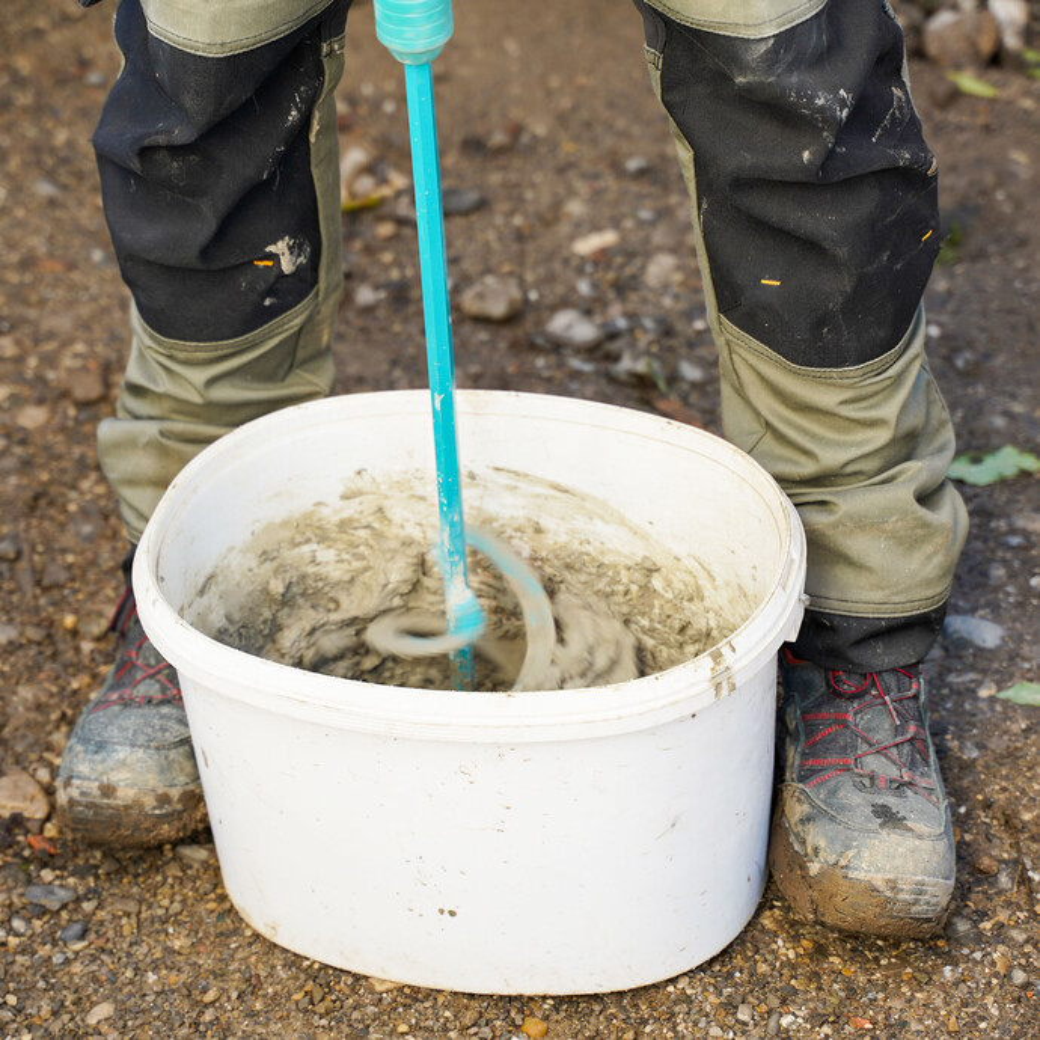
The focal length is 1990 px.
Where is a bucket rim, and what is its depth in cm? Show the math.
Location: (454, 703)
Edges: (142, 612), (802, 603)
Size in pixels = √((802 - 142)² + (612 - 603)²) = 660 px
True size ≈ 36.5 cm
Distance from the camera = focal length × true size / size in pixels = 1990 × 36.5 / 660 = 110.1 cm
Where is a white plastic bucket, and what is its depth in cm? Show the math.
Location: (487, 770)
Edges: (134, 572), (763, 838)
Size in pixels = √((763 - 134)² + (838 - 572)²) = 683 px
True size ≈ 40.2 cm
Distance from the camera = focal length × true size / size in pixels = 1990 × 40.2 / 683 = 117.1 cm
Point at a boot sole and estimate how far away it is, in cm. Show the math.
Location: (856, 894)
Edges: (769, 865), (944, 920)
Size in pixels = √((944 - 769)² + (920 - 865)²) = 183 px
True size ≈ 11.3 cm
Distance from the camera = focal length × true size / size in pixels = 1990 × 11.3 / 183 = 122.9 cm
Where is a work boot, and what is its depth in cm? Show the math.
Location: (859, 802)
Edges: (835, 669), (884, 935)
Size in pixels = √((884 - 835)² + (935 - 669)²) = 270 px
True size ≈ 17.1 cm
Distance from the camera = focal length × true size / size in pixels = 1990 × 17.1 / 270 = 126.0 cm
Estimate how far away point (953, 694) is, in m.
1.41
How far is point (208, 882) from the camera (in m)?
1.32
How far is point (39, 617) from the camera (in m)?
1.52
